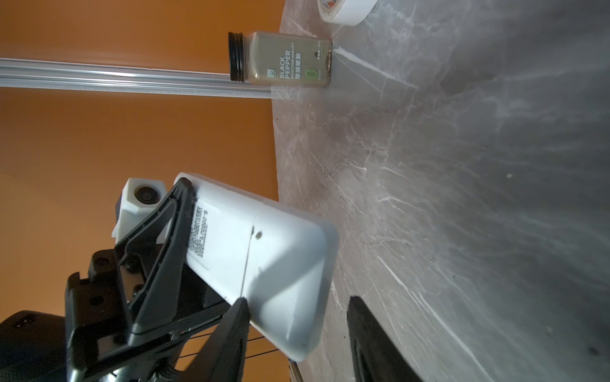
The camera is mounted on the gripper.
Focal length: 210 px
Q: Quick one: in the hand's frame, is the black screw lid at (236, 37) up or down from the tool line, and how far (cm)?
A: Up: 11.3cm.
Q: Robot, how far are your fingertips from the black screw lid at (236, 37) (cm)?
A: Approximately 22.3cm.
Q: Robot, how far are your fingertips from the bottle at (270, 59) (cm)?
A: Approximately 20.8cm.
